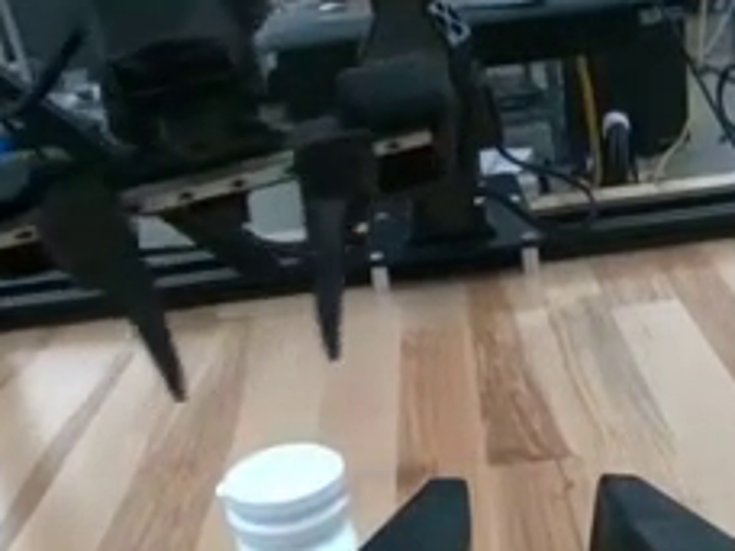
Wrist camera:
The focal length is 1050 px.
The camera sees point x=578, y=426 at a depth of 50.4cm.
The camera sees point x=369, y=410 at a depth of 55.8cm.
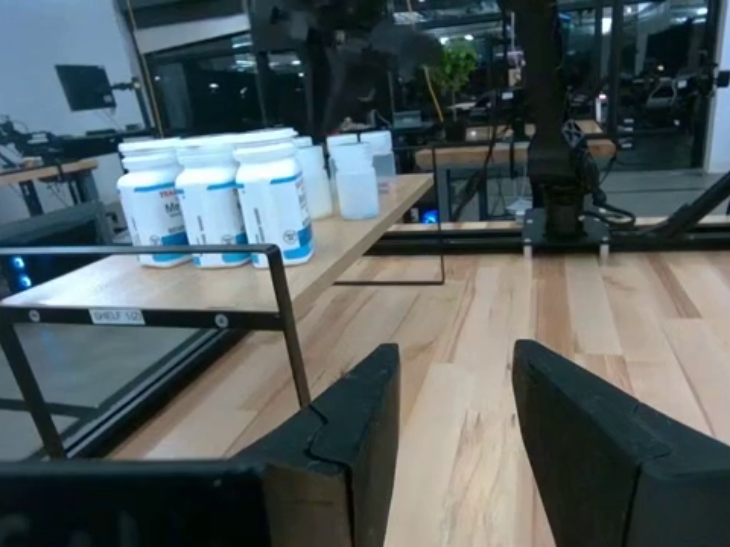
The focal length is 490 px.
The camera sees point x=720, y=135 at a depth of 397.4cm.
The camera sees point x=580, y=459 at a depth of 6.9cm.
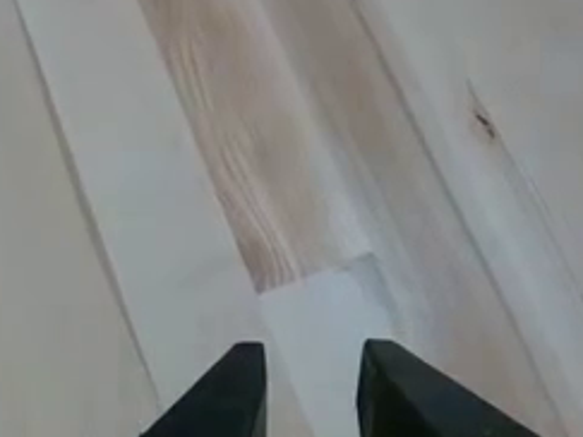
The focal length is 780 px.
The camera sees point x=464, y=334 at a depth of 26.9cm.
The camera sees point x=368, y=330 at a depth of 26.8cm.
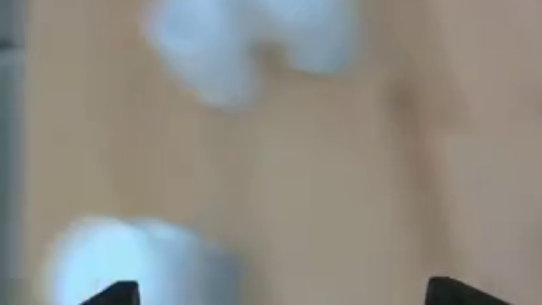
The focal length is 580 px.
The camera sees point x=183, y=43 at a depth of 23.4cm.
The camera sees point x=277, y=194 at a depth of 26.1cm.
